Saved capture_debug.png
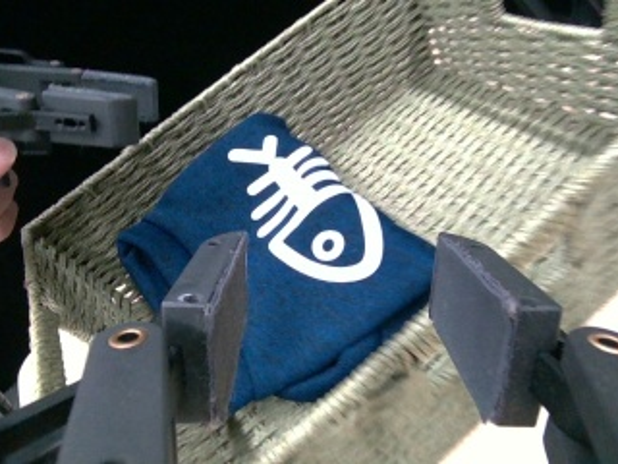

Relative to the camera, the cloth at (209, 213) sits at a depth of 31.0 cm.
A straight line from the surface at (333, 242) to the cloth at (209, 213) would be 9.8 cm long.
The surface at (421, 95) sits 40.6 cm from the camera.
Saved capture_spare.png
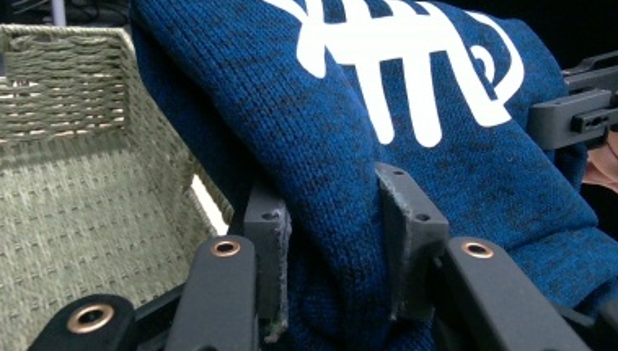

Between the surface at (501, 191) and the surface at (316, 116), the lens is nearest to the surface at (316, 116).
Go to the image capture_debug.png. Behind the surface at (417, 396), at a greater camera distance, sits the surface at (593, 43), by 10.8 cm.
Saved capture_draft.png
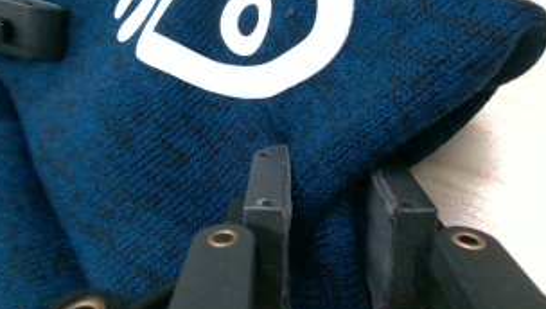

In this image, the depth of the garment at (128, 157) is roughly 9.3 cm.
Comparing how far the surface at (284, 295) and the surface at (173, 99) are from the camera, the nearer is the surface at (284, 295).
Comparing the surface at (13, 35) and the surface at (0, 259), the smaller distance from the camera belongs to the surface at (0, 259).
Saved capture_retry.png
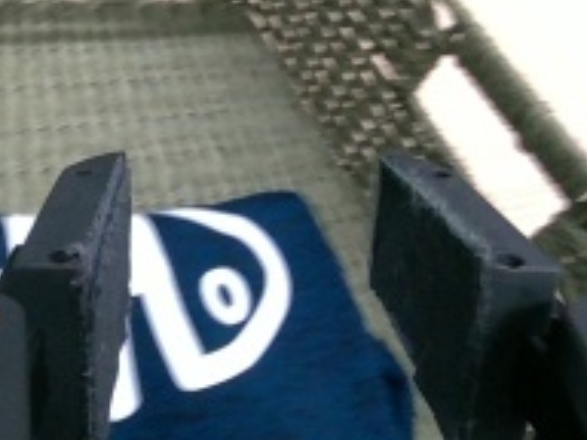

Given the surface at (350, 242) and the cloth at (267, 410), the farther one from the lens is the surface at (350, 242).
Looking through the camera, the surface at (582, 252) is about 25.0 cm away.
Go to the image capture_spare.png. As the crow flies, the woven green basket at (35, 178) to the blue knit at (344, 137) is 32.7 cm.
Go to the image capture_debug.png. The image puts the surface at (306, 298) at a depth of 26.0 cm.
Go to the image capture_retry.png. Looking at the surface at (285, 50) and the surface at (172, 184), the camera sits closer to the surface at (172, 184).
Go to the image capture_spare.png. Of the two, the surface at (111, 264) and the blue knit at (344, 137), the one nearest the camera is the blue knit at (344, 137).
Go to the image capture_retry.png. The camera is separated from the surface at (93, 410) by 8.0 cm.
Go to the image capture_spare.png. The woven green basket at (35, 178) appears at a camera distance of 29.9 cm.
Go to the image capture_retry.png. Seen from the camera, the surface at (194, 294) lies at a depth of 22.6 cm.
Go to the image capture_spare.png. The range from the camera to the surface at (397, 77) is 12.7 cm.
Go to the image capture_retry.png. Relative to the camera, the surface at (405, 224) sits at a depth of 9.9 cm.
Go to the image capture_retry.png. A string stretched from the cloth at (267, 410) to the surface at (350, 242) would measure 13.6 cm.
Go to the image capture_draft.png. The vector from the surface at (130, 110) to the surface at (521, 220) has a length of 10.9 cm.
